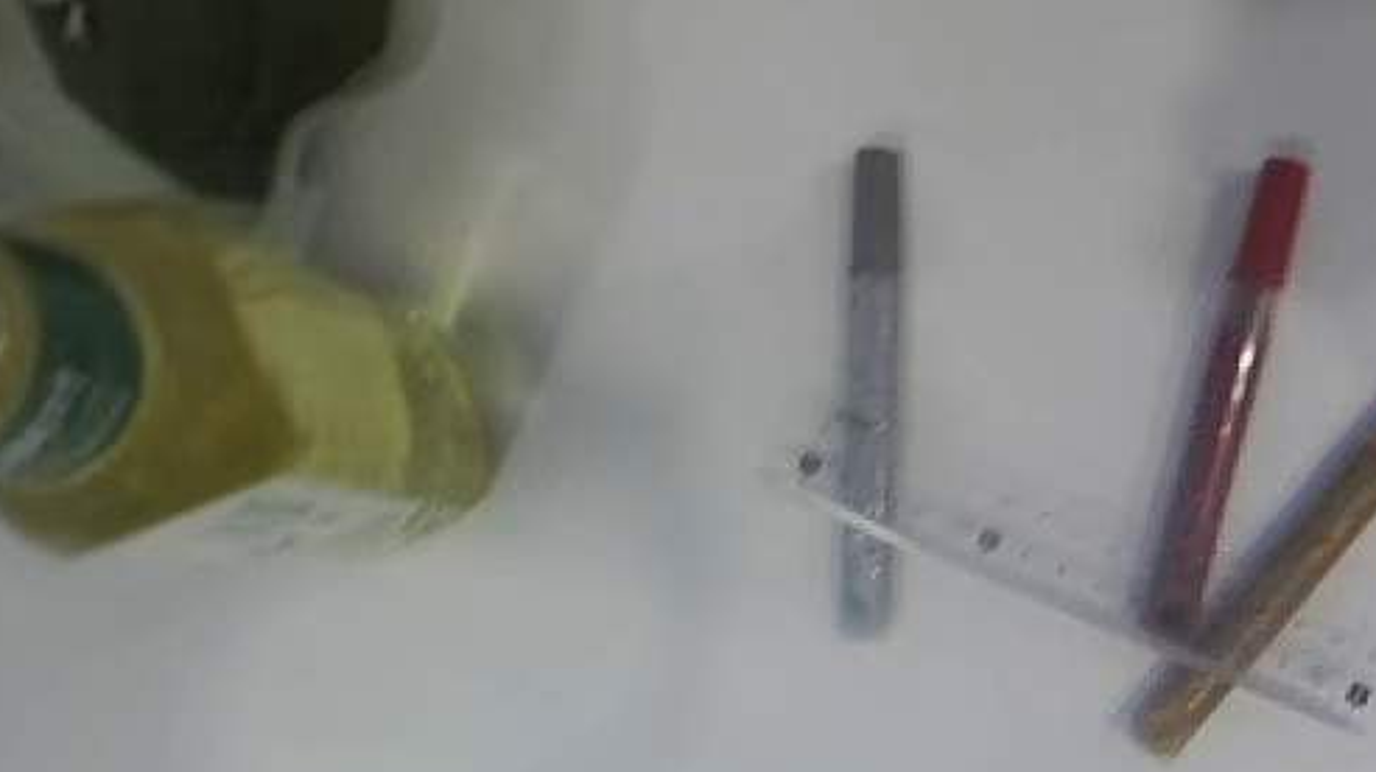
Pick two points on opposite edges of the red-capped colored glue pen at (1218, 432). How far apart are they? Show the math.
Actual size ≈ 12.5 cm
Opposite edges: (1168, 632), (1287, 158)
Size in the image = √((1287 − 1168)² + (632 − 158)²) = 489 px
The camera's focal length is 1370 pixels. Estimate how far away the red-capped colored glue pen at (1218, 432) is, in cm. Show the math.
Depth = focal length × actual size ÷ size in the image = 1370 × 12.5 ÷ 489 = 35.0 cm
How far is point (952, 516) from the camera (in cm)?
36.6
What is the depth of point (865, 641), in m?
0.369
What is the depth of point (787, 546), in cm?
37.0
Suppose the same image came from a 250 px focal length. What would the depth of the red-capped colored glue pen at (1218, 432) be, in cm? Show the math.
Depth = focal length × actual size ÷ size in the image = 250 × 12.5 ÷ 489 = 6.4 cm
